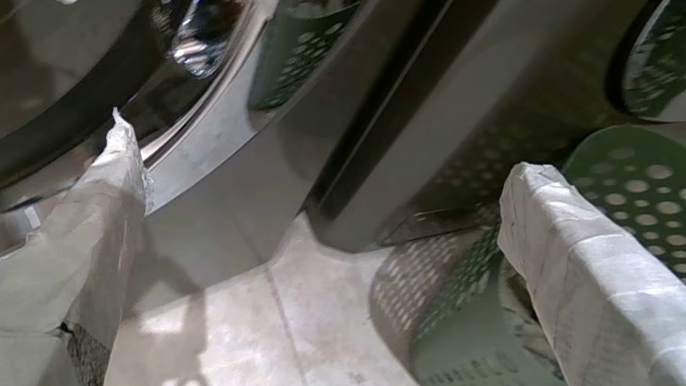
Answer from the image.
In this image, the depth of the surface at (266, 286) is roughly 72.5cm.
In this image, the depth of the surface at (281, 362) is roughly 69.2cm.
In this image, the depth of the surface at (68, 53) is roughly 22.4cm.
